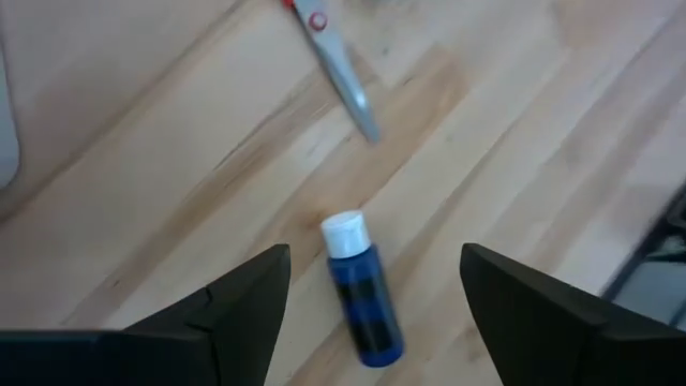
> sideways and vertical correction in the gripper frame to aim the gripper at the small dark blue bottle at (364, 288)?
The alignment correction needed for the small dark blue bottle at (364, 288) in the tool frame is 1 millimetre right and 68 millimetres down.
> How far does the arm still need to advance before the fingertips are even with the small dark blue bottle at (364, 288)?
Only counting the approach direction, the small dark blue bottle at (364, 288) is forward of the fingertip plane by 81 millimetres.
